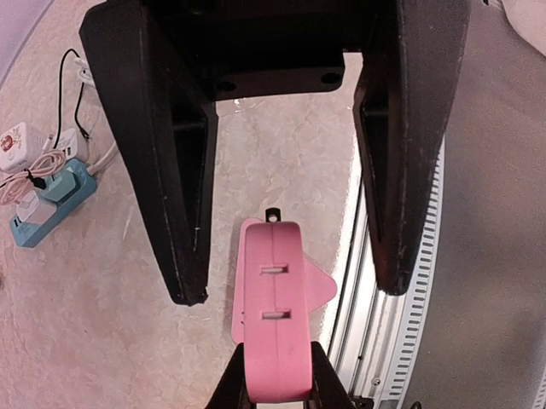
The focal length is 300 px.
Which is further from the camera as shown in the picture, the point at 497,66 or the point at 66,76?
the point at 497,66

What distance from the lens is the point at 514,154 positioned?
1.368ft

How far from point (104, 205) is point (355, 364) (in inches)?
15.81

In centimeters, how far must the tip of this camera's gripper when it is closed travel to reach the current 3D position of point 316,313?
28.5

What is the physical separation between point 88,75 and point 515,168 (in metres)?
0.75

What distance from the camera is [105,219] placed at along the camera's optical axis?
0.37m

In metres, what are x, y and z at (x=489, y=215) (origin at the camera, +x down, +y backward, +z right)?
(0.016, -0.394, 0.341)

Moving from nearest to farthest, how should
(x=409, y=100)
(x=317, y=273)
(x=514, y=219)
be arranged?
(x=409, y=100) → (x=317, y=273) → (x=514, y=219)

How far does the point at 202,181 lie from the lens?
9.3 centimetres

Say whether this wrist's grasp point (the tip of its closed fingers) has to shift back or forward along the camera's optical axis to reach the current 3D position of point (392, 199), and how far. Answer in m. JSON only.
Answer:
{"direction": "back", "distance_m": 0.028}

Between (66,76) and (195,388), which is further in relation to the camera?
(66,76)

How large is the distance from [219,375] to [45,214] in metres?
0.31

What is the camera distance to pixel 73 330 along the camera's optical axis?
33.9 centimetres

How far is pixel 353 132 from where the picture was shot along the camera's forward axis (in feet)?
1.34

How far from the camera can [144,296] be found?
0.35 m

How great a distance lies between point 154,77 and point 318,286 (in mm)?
297

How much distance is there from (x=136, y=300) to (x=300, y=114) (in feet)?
1.11

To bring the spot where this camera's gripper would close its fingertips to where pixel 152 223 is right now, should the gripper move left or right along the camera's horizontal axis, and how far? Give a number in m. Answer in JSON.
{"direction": "left", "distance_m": 0.031}

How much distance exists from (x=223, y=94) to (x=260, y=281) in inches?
2.84

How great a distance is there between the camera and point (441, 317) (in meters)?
0.36

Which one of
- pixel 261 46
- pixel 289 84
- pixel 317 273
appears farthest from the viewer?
pixel 317 273

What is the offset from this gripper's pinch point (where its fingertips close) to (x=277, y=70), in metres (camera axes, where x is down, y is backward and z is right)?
(-0.097, -0.003, 0.000)

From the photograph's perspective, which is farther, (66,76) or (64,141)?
(66,76)

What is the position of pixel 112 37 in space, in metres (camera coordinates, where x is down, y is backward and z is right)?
(-0.038, -0.054, -0.037)

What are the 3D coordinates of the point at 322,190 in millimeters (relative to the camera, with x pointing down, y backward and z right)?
(-19, -390, 64)

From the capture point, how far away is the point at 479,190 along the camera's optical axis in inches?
15.76

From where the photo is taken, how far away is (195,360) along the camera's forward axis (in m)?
0.34
